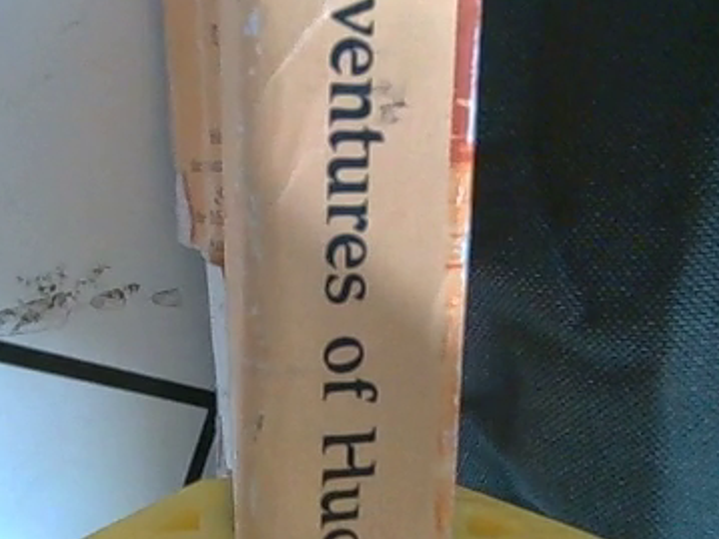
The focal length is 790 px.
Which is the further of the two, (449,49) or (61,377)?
(61,377)

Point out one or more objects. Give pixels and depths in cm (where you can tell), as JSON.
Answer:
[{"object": "book", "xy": [345, 255], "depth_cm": 5.7}, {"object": "backpack", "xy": [667, 155]}]

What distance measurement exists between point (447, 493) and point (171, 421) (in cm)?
11.5

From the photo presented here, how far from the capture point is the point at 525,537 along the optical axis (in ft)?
0.253

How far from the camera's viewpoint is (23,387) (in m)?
0.146

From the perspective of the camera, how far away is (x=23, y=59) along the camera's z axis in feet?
0.448

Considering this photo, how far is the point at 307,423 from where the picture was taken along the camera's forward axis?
0.060 m

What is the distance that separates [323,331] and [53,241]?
104mm

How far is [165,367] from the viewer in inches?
6.52

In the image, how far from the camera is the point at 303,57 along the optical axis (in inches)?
2.09

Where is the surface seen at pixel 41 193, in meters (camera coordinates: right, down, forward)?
(-0.059, -0.014, 0.143)

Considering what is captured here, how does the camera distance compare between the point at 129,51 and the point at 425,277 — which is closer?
the point at 425,277

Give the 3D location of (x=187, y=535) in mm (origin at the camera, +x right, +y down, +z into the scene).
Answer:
(-17, 26, 78)

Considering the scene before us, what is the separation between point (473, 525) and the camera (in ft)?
0.265

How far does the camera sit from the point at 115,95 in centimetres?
14.9

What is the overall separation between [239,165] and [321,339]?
0.014m

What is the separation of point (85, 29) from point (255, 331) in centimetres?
10.9

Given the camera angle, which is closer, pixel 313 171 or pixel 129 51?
pixel 313 171
